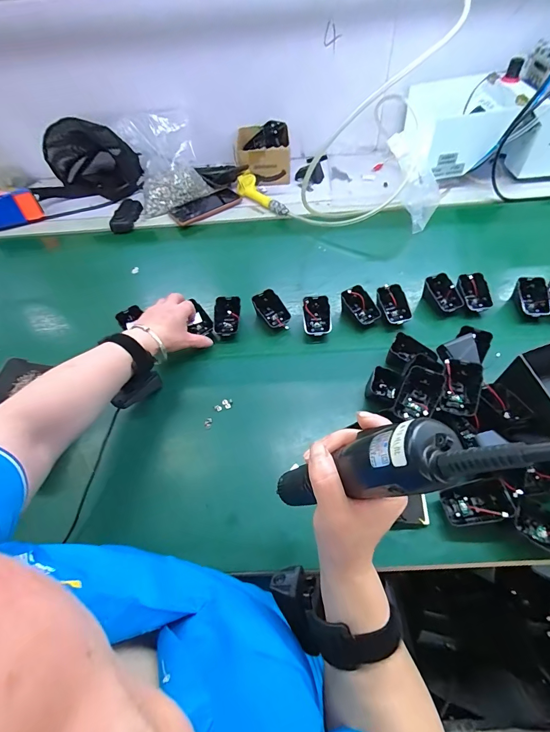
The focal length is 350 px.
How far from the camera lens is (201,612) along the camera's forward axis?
0.260 metres

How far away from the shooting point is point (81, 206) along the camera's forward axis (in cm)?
85.8

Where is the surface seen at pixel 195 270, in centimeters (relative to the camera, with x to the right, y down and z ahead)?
(-18.9, -22.8, 83.9)

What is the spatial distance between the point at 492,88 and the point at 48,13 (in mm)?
962

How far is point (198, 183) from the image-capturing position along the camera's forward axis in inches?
32.67

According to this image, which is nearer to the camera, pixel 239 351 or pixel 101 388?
pixel 101 388

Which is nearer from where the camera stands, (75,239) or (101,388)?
(101,388)

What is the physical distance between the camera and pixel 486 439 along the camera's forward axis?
411mm

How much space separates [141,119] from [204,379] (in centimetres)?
69.0

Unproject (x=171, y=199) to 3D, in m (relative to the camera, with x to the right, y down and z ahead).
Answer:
(-0.238, -0.383, 0.812)

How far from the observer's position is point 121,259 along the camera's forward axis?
826 mm

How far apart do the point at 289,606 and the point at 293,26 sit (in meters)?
1.022

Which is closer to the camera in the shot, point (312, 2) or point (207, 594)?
point (207, 594)

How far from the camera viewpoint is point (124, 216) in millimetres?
812

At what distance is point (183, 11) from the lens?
28.32 inches

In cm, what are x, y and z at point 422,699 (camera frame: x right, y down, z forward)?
(10.8, 24.6, 25.7)

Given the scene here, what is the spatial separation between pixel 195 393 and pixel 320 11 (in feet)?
2.751

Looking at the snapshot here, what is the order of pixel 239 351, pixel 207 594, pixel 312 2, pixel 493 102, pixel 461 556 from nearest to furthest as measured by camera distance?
pixel 207 594 < pixel 461 556 < pixel 239 351 < pixel 312 2 < pixel 493 102

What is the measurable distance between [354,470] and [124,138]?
0.893 metres

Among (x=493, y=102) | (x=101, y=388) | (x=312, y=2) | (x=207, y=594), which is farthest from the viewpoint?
(x=493, y=102)

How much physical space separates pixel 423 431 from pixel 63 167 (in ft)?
3.724

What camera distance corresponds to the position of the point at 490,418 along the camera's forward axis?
17.39 inches

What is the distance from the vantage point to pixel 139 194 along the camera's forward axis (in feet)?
2.831
